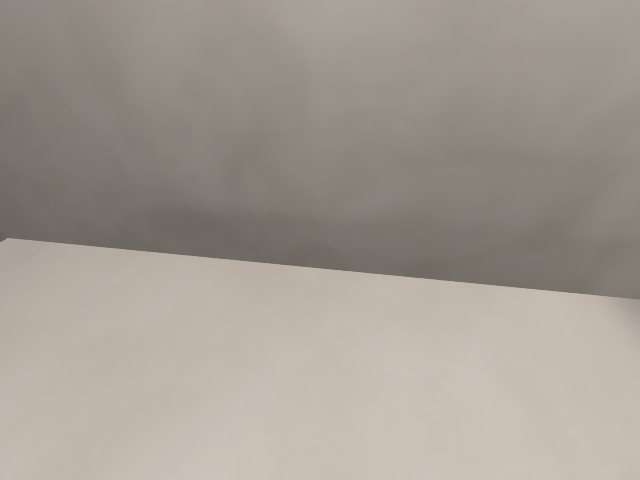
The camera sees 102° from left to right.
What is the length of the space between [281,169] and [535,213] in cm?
91.6

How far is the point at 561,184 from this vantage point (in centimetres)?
83.7

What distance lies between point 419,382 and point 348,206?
0.77m

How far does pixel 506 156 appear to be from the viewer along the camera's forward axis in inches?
31.76

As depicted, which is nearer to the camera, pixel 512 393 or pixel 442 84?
pixel 512 393

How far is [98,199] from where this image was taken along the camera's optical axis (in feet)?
3.94

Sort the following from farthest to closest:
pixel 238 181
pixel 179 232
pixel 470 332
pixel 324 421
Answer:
pixel 179 232 → pixel 238 181 → pixel 470 332 → pixel 324 421

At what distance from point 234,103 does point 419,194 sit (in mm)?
694

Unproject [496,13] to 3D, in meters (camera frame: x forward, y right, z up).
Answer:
(0.604, 0.410, 0.526)

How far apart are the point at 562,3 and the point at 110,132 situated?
1375mm

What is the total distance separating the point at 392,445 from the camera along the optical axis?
0.26 metres

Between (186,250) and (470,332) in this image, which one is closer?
(470,332)

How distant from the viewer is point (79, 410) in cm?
29.1

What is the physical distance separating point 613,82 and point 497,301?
2.398ft

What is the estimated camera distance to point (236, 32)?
2.309 ft

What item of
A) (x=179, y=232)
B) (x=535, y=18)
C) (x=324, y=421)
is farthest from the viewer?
(x=179, y=232)

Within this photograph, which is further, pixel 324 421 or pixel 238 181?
pixel 238 181

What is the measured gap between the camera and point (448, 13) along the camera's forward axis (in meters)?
0.62

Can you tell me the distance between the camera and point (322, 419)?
0.28 meters

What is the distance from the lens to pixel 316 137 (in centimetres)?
85.8

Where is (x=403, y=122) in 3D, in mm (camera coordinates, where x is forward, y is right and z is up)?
(788, 253, 356)

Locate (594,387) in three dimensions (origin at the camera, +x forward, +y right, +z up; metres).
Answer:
(0.294, 0.311, -0.167)

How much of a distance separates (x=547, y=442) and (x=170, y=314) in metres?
0.47
